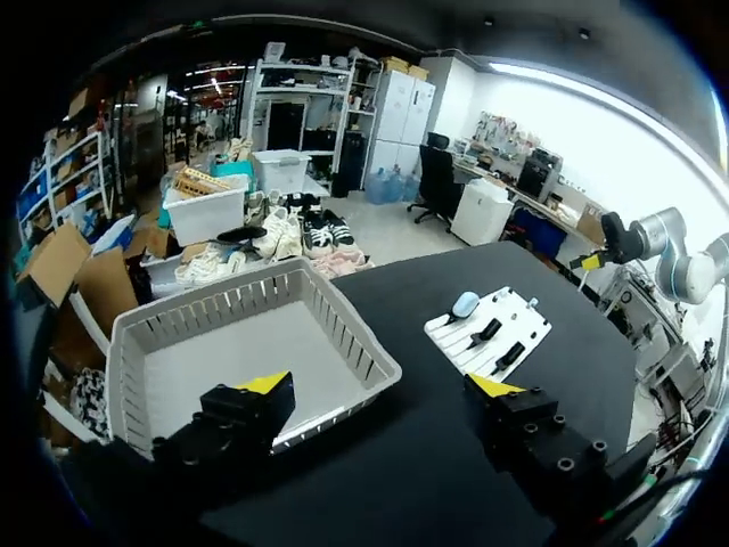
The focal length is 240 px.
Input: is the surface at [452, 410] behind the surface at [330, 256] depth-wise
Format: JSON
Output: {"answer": false}
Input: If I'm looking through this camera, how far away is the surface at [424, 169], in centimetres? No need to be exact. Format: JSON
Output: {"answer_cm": 243}
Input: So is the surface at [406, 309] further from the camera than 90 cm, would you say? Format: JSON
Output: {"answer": false}
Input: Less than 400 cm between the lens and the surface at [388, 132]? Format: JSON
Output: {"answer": true}
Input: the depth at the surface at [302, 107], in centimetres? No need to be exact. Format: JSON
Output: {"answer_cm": 212}
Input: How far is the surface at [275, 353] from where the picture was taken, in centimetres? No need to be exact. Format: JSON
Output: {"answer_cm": 31}
